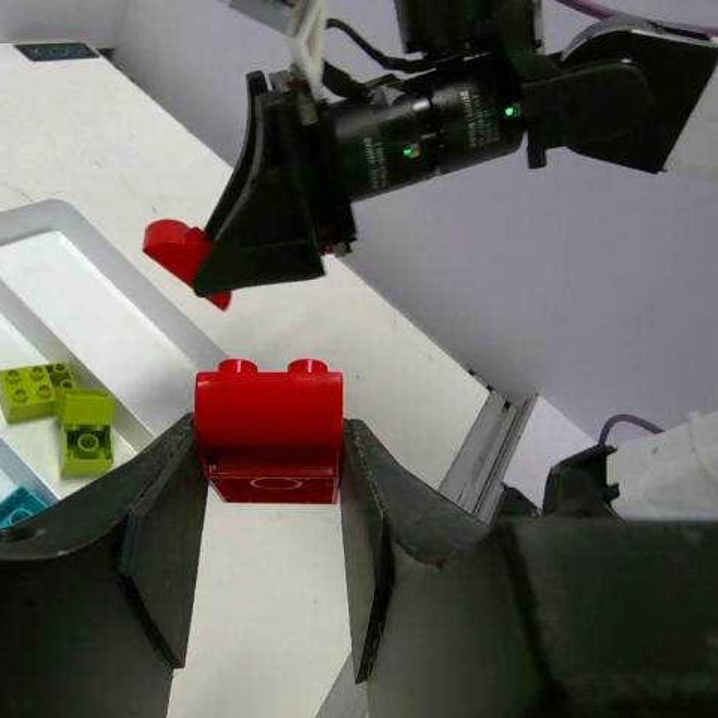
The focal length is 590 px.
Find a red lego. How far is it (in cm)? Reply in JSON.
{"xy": [268, 425], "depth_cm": 12.3}
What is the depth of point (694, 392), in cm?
65.4
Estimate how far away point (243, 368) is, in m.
0.128
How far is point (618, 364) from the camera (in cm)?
68.2
